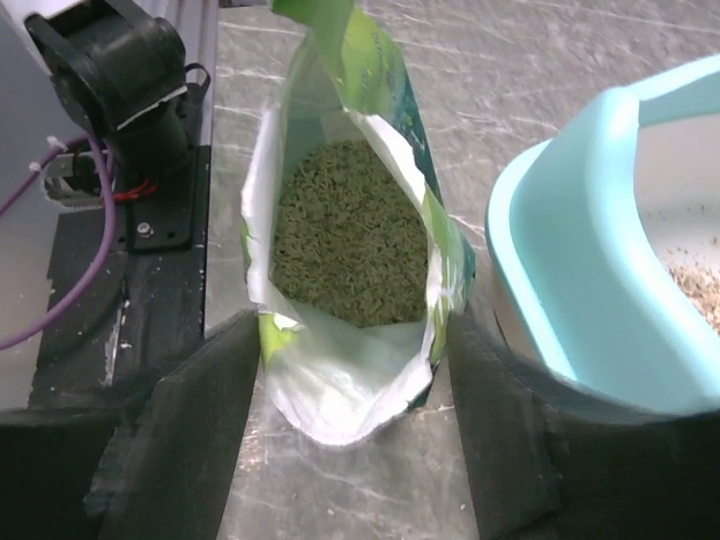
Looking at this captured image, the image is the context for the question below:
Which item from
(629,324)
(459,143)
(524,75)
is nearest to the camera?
(629,324)

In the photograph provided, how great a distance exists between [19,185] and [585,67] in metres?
0.593

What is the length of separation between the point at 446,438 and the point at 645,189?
11.09 inches

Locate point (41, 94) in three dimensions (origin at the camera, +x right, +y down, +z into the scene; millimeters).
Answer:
(-331, -182, 471)

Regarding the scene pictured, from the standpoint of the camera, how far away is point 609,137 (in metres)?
0.210

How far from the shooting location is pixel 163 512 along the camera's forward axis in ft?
0.270

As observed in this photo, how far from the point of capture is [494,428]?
9.3cm

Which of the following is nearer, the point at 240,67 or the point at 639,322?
the point at 639,322

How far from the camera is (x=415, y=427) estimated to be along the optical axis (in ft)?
1.043

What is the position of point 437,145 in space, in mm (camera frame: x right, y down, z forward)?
(76, -123, 446)

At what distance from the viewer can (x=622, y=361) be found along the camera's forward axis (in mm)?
208

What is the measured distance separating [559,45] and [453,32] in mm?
125

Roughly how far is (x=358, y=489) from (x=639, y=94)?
0.959 ft

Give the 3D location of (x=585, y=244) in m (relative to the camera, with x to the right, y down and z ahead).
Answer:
(0.109, -0.012, 0.218)

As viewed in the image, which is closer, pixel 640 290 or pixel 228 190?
pixel 640 290

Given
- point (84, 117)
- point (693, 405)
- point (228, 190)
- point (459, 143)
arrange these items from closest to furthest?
point (693, 405)
point (84, 117)
point (228, 190)
point (459, 143)

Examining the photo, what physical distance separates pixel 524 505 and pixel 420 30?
1.852ft

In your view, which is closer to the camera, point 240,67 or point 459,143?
point 459,143

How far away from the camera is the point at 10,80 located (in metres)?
0.481

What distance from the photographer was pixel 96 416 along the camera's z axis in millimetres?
67

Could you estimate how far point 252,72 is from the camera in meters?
0.498

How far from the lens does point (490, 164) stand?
434mm

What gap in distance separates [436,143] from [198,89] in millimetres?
253
